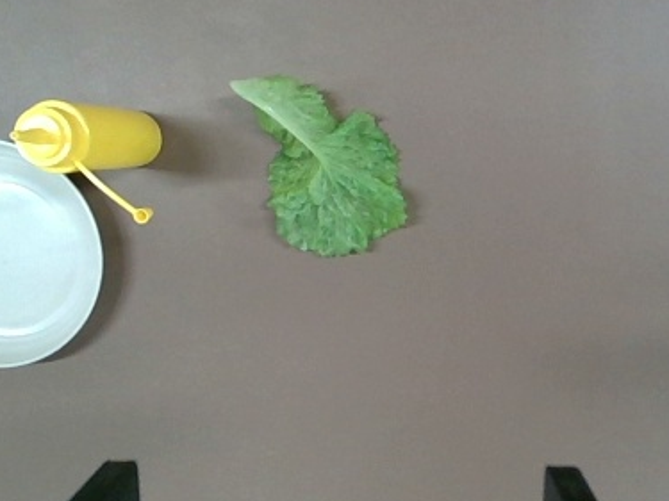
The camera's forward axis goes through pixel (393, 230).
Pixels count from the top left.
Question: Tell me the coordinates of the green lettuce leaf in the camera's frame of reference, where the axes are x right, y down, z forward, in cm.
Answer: (-4.7, -3.8, 56.8)

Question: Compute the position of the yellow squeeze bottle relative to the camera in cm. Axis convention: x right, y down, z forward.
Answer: (-21.2, -6.0, 43.9)

